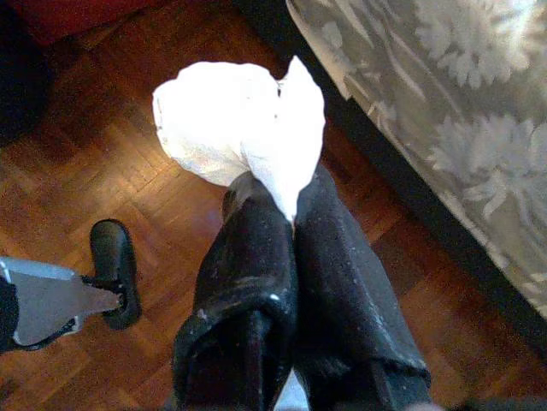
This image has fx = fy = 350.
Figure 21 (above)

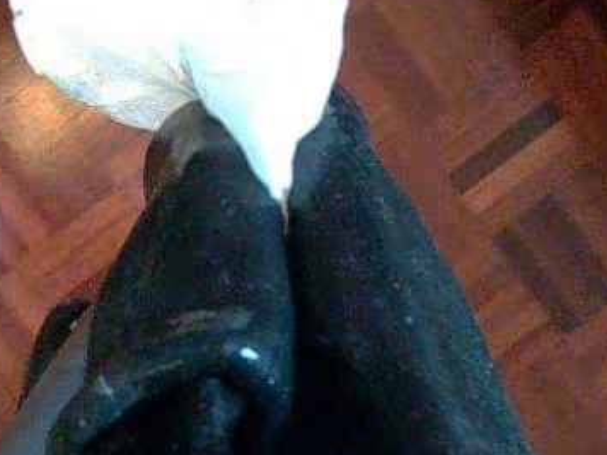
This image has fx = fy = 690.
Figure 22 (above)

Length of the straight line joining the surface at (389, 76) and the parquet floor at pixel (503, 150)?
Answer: About 12.6 cm apart.
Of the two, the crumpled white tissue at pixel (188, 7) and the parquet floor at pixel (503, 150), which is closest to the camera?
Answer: the crumpled white tissue
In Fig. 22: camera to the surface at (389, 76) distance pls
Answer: Depth: 60.8 cm.
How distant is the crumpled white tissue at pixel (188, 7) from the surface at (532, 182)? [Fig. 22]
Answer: About 61.0 cm apart.
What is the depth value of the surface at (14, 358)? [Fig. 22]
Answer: It's 60.6 cm away.
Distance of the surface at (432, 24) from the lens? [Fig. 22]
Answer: Its depth is about 60.4 cm.
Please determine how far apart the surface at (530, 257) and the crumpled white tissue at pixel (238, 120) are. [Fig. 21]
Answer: roughly 45.0 cm
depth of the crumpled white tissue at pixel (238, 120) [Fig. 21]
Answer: Maybe 7.8 cm.
